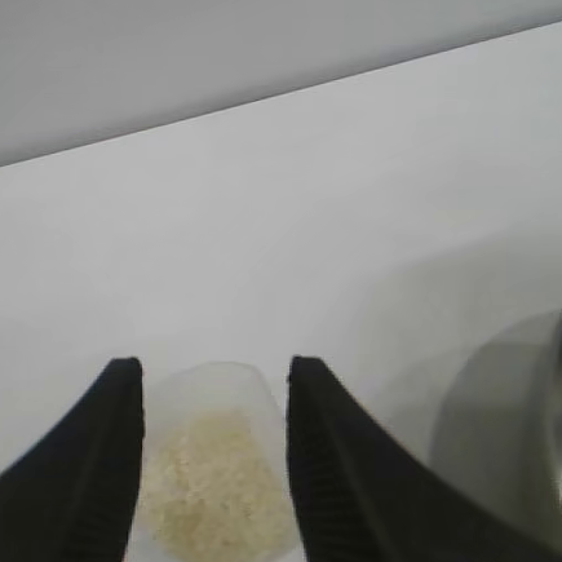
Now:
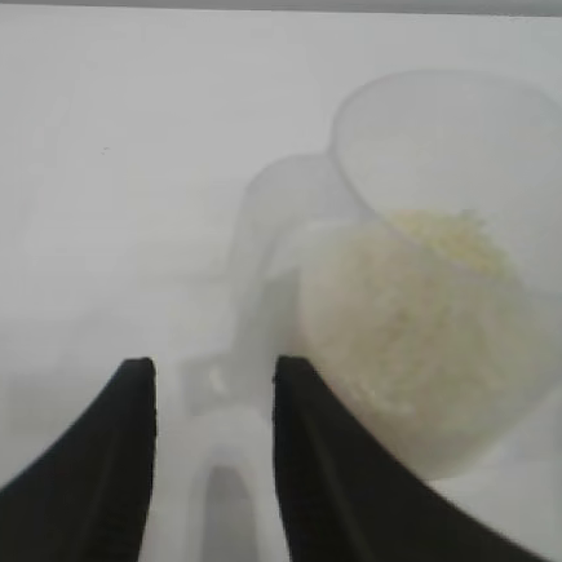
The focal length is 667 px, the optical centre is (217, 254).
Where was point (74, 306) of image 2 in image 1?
out of view
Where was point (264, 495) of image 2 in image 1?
out of view
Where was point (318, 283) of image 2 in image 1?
hidden
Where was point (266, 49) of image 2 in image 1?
[73, 231]
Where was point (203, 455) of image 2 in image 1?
out of view
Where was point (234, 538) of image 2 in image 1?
out of view
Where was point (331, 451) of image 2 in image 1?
on the gripper
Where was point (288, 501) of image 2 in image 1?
on the gripper
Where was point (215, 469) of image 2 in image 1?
out of view
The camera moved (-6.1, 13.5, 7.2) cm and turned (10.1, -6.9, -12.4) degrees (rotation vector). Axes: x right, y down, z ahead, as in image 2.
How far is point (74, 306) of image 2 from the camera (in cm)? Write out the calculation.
Same point in image 1: out of view, so can't triangulate
Depth ~ 19.4 cm
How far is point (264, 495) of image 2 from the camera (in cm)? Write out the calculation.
Same point in image 1: out of view, so can't triangulate
Depth ~ 16.3 cm
